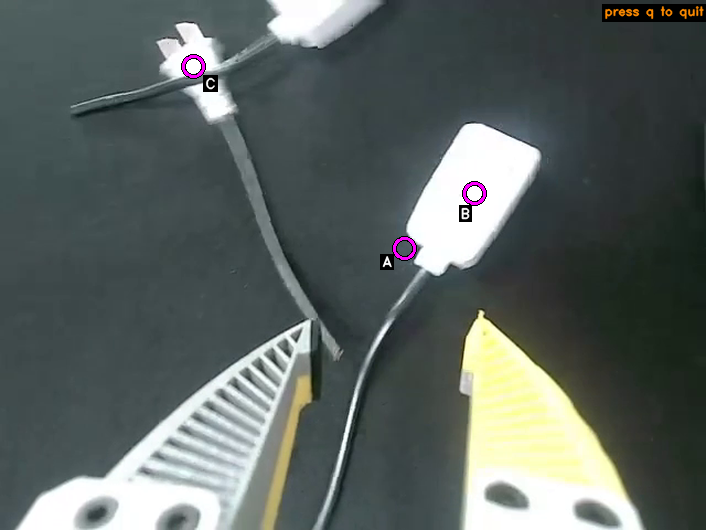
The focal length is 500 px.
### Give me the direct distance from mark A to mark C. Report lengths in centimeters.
14.2

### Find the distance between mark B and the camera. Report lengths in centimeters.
18.4

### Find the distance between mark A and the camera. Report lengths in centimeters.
21.1

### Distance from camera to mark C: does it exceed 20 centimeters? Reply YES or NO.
YES

